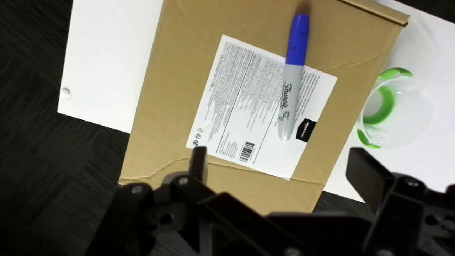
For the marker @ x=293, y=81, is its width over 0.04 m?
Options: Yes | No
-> No
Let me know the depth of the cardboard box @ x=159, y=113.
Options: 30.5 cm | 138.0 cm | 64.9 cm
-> 30.5 cm
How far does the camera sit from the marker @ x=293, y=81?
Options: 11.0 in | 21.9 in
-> 11.0 in
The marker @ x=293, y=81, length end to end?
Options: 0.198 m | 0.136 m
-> 0.136 m
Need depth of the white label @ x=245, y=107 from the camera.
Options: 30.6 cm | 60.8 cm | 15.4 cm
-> 30.6 cm
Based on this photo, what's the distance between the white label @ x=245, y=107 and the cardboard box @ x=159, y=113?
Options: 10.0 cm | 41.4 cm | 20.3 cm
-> 10.0 cm
